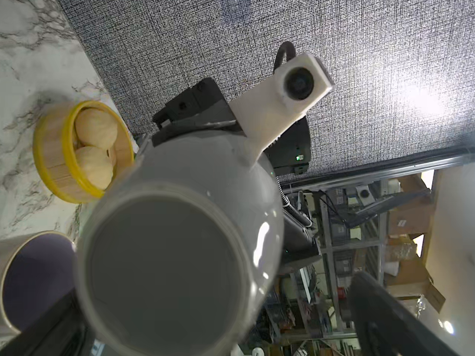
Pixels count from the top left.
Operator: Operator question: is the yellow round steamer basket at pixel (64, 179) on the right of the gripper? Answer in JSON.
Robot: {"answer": false}
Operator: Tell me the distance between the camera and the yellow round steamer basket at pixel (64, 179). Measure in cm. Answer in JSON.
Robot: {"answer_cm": 37.6}
